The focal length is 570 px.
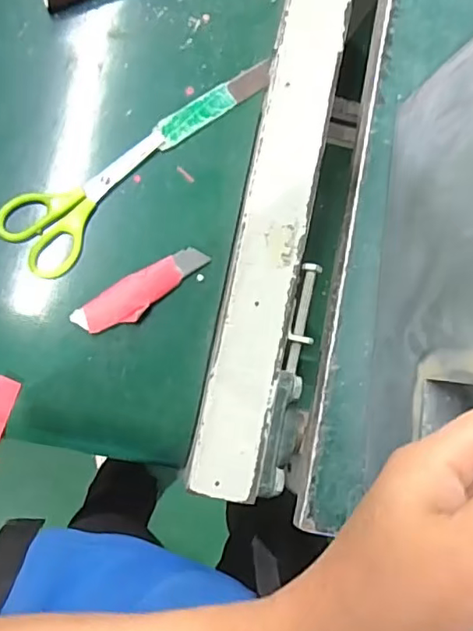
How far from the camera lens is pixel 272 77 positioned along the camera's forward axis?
16.78 inches

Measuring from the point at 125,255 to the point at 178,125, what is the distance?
103mm

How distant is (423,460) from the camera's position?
18.3 cm

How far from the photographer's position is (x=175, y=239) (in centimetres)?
41.1

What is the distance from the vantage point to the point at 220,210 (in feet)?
1.375

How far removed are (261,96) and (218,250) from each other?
122 millimetres

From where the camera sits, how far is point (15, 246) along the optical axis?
38.8cm

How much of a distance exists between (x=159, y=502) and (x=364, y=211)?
2.474ft

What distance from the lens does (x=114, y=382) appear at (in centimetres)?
39.8

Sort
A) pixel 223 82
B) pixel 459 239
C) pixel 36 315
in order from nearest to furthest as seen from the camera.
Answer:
pixel 459 239, pixel 36 315, pixel 223 82

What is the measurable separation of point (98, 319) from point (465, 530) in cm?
28.1

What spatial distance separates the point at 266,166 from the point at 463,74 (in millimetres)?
141

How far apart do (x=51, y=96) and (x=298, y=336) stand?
0.827ft

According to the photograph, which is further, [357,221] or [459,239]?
[357,221]

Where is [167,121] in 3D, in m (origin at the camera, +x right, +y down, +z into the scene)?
(-0.050, -0.141, 0.410)

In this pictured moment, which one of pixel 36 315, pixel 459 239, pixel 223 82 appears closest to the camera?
pixel 459 239

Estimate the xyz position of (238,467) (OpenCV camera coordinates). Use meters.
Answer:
(0.002, 0.107, 0.403)

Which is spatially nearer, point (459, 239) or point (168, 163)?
point (459, 239)

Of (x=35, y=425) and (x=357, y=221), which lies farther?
(x=357, y=221)

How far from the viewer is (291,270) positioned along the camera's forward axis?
16.39 inches

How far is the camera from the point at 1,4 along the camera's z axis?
40.2 centimetres

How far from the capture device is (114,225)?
40.2 centimetres

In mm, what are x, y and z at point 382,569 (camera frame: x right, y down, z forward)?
(41, 71, 161)
